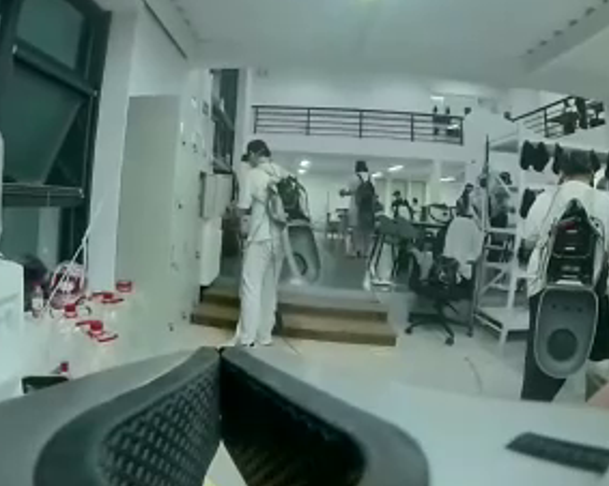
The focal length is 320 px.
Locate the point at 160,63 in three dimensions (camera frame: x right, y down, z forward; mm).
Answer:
(-1197, -1573, 2366)

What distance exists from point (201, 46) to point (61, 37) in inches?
66.62

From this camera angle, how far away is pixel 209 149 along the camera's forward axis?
275.3 cm

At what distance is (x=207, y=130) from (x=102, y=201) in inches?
46.42

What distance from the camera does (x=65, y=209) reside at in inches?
75.21

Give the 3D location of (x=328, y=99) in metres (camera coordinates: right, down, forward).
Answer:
(0.494, -2.468, 5.465)

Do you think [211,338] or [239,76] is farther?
[239,76]

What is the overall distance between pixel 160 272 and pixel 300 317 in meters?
1.324

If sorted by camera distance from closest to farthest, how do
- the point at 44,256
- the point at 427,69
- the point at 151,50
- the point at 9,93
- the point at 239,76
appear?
the point at 9,93, the point at 44,256, the point at 151,50, the point at 427,69, the point at 239,76

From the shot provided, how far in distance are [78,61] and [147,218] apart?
4.392 ft

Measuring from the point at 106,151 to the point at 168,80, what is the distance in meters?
1.139

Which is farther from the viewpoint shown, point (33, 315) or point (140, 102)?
point (140, 102)

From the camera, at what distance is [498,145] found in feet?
10.475

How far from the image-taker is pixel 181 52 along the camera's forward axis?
9.186ft

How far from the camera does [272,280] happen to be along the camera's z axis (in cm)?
247.6

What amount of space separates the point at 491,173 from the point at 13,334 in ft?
13.522

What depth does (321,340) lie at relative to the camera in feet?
9.074

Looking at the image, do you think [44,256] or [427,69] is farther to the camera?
[427,69]

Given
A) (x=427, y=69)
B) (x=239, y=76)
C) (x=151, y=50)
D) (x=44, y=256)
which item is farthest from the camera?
(x=239, y=76)

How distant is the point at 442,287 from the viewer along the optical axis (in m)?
3.335

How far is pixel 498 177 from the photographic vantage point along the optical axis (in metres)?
3.427

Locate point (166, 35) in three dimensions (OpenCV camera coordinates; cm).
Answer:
(-116.9, -189.5, 239.8)

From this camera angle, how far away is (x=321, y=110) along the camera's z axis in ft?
17.919
